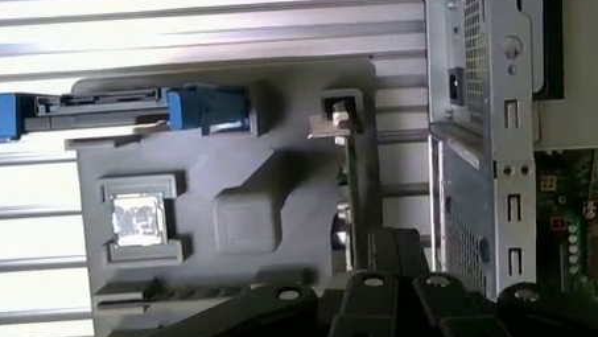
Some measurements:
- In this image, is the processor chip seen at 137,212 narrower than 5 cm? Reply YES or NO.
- YES.
